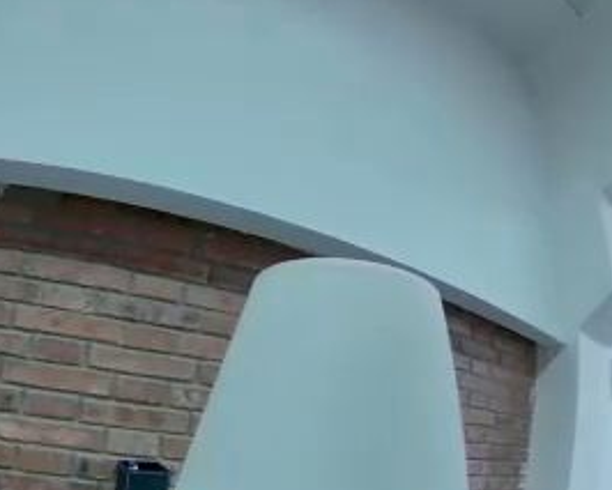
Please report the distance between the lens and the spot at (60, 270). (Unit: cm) approx. 66.0 cm
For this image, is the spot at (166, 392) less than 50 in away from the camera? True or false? true
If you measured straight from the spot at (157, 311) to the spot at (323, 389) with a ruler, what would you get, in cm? approx. 64.7 cm
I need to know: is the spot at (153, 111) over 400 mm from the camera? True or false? true
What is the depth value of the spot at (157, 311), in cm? approx. 72.3 cm
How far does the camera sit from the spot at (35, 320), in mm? approx. 593 mm
